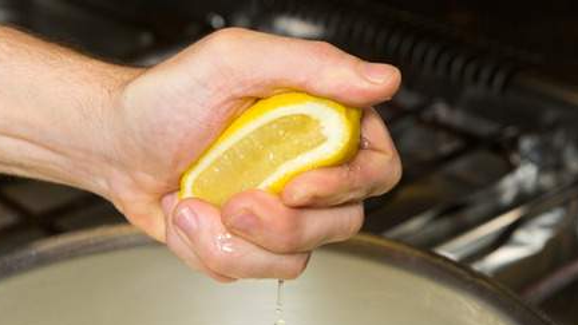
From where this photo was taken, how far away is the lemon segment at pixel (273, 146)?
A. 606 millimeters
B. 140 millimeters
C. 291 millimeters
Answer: A.
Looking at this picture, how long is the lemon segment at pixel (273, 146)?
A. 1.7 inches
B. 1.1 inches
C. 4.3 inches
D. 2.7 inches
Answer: D.
